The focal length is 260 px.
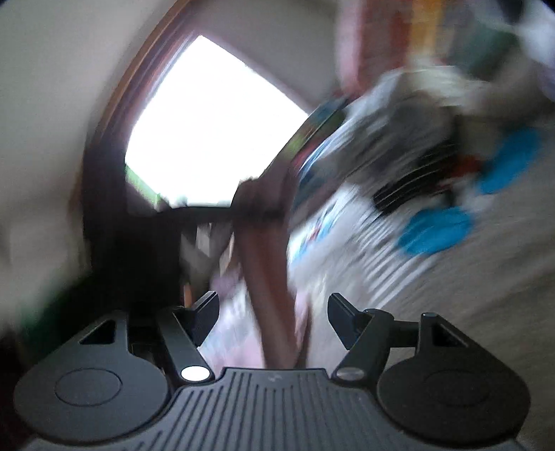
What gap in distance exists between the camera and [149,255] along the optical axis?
15.4 centimetres

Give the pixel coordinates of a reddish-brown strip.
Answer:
(265, 279)

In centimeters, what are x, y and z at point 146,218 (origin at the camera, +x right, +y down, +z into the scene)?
(-8.2, -0.5, 15.1)

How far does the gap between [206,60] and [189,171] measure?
0.972 metres

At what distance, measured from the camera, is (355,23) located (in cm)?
62.9

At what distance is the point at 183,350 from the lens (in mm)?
64

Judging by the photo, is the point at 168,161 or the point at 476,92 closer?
the point at 476,92

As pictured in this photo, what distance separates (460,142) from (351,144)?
0.562ft

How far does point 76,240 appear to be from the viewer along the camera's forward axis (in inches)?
83.25

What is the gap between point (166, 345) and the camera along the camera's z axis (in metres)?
0.065

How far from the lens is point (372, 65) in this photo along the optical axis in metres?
0.699

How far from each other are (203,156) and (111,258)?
6.665 ft

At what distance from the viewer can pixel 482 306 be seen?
0.113m

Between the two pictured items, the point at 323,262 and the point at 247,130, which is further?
the point at 247,130

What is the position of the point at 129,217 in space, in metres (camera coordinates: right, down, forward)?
(-0.092, -0.005, 0.146)

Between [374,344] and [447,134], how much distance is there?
1.110 feet

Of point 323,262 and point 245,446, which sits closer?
point 245,446

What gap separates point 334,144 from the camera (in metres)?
0.410
